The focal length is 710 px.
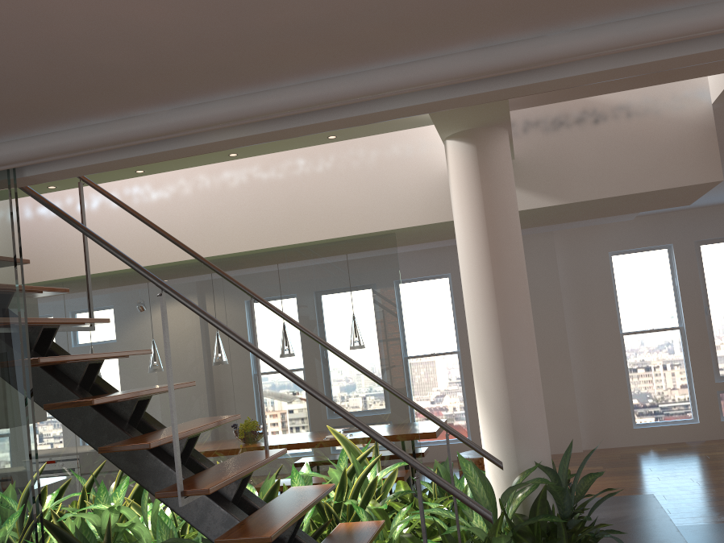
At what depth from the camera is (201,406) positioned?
15.6ft

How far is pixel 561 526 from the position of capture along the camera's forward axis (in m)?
3.02

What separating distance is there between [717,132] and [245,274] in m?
3.27

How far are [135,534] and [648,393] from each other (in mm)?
6638

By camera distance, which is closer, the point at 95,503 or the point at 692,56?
the point at 692,56

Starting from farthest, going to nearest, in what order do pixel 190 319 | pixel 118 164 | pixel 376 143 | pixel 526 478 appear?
pixel 190 319 > pixel 376 143 > pixel 526 478 > pixel 118 164

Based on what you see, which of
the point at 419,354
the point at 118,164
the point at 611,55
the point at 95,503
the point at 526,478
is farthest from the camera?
the point at 419,354

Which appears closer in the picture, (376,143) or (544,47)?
(544,47)

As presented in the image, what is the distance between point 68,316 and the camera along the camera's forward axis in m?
5.04

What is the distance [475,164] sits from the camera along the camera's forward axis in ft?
11.4

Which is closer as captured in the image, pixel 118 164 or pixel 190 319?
pixel 118 164

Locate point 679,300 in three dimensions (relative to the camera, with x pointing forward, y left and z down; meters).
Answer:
(8.44, -3.78, 0.34)

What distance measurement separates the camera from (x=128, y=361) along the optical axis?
4.91 meters

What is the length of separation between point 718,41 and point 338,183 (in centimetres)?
282

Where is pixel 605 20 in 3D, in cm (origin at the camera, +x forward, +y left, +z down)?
(183, -62, -64)

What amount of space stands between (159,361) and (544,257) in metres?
5.29

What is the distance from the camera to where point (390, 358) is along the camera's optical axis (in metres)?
4.49

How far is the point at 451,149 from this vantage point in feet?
11.7

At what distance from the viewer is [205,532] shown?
2611 millimetres

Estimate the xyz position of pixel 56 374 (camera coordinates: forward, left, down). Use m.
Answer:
(2.83, 1.20, 0.41)

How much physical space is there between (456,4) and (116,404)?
201cm

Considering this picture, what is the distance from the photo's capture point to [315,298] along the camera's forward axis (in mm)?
4635

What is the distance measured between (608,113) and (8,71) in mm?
3342
